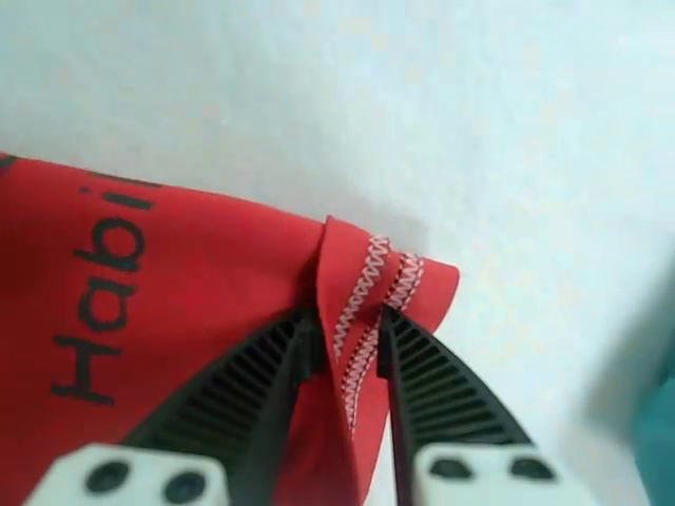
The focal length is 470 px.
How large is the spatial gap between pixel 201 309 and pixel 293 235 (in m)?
0.03

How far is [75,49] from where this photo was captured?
0.13 meters

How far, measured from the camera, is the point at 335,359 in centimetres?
13.0

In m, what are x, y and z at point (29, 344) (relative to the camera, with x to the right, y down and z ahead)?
(-0.082, 0.023, 0.123)

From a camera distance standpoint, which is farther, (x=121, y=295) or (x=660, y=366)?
(x=660, y=366)

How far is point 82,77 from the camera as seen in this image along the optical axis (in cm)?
13.2

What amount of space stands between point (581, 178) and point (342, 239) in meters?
0.07

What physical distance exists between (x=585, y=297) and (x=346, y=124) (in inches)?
3.50

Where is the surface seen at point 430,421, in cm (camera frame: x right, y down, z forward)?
(1.5, 3.1, 8.8)

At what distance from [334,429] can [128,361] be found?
59 millimetres

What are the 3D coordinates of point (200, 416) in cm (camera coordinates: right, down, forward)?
(-2.8, 3.1, 8.9)

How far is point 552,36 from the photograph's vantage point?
5.11 inches

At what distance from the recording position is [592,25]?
0.13 m

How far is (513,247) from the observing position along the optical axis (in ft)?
0.47

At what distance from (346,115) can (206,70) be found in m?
0.04

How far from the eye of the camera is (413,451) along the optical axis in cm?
8.1

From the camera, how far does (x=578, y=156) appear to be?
136 mm

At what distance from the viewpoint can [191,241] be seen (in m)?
0.12

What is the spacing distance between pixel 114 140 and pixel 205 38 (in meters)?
0.04
